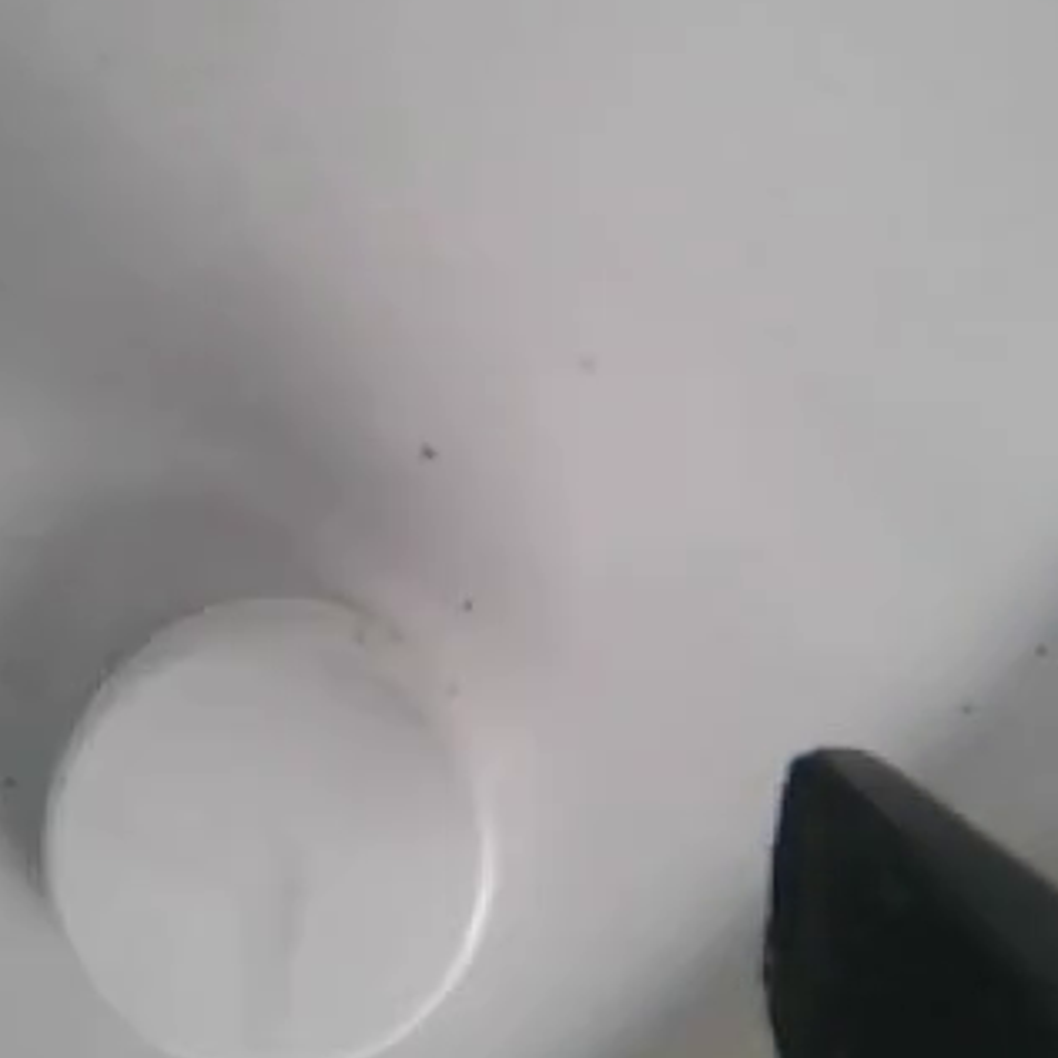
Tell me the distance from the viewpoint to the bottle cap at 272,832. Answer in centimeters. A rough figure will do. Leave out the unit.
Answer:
15
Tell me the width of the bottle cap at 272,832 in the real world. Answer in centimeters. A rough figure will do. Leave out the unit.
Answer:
4
